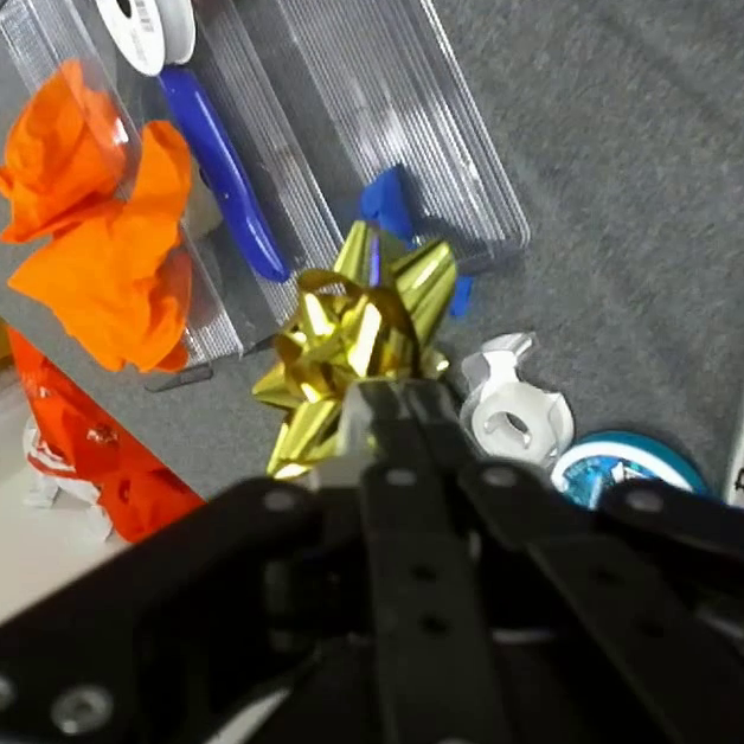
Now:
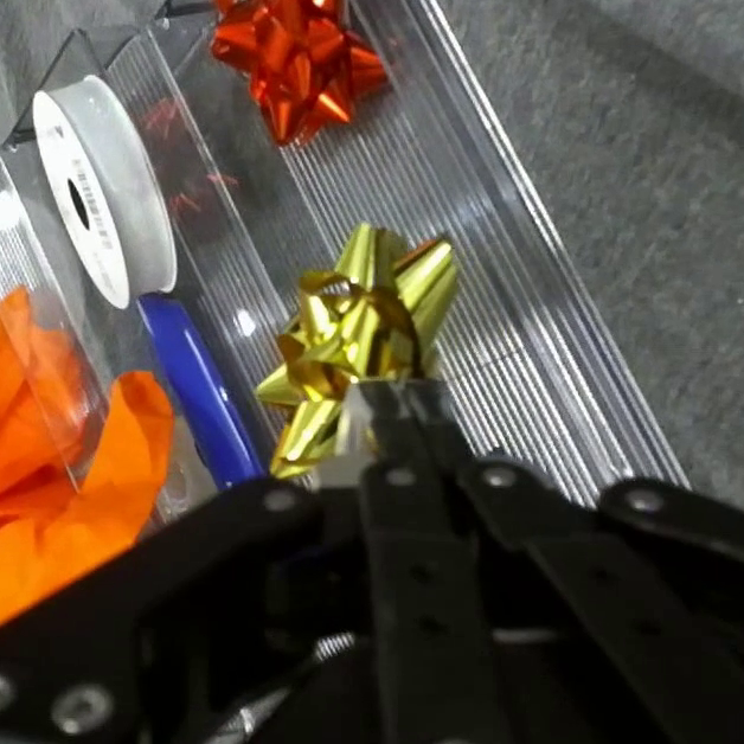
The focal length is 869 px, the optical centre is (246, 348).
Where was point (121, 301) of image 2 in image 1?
[152, 70]
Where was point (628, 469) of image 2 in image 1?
[475, 167]
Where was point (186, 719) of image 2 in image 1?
on the gripper
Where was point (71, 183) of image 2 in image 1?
out of view
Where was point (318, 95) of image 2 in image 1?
out of view
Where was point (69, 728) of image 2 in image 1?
on the gripper
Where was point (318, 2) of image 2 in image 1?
out of view
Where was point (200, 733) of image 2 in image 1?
on the gripper
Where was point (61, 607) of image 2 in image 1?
on the gripper
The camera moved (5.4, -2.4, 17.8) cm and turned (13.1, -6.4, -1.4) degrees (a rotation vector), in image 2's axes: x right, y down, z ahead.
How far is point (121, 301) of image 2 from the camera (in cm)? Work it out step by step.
In image 1: (152, 70)
Lens distortion: small
With the camera's turn undone = (152, 70) rotated by (-13.1, 6.4, 1.4) degrees = (256, 278)
Shift in x = 256 - 121 = 135 px
Pixels from centre = 256 - 246 = 10 px
Depth = (focal length · move right - pixels from centre · move ahead) / shift = (869 · 5.4 - 10 · 17.8) / 135 = (4692.6 - 178) / 135 = 4514.6 / 135 = 33.4 cm
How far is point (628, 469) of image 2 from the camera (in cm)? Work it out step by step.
In image 1: (475, 167)
Lens distortion: small
With the camera's turn undone = (475, 167) rotated by (-13.1, 6.4, 1.4) degrees = (579, 372)
Shift in y = 372 - 469 = -97 px
Pixels from centre = 372 - 348 = 24 px
Depth = (focal length · move down - pixels from centre · move ahead) / shift = (869 · (-2.4) - 24 · 17.8) / (-97) = (-2085.6 - 427.2) / (-97) = -2512.8 / (-97) = 25.9 cm
